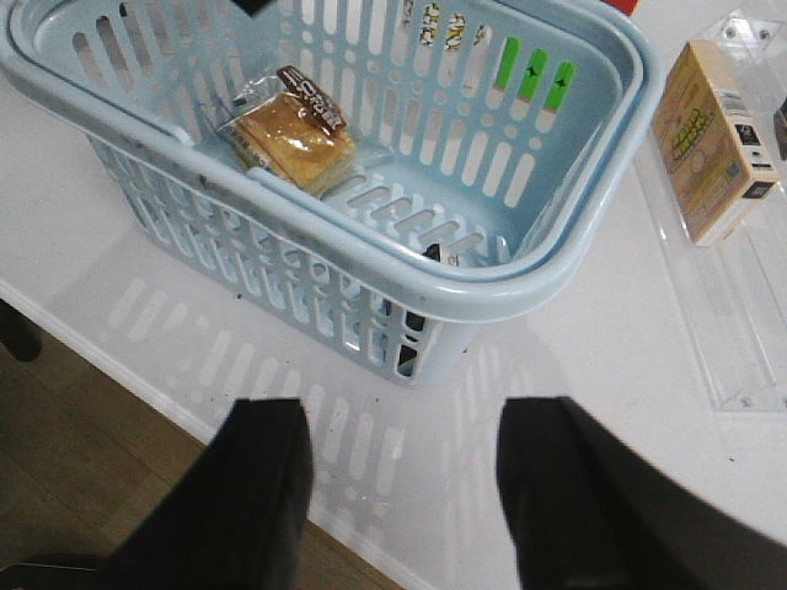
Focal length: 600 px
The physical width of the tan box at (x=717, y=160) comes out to 86 mm.
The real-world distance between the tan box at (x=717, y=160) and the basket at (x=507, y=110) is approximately 183 mm.
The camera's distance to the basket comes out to 410 mm.
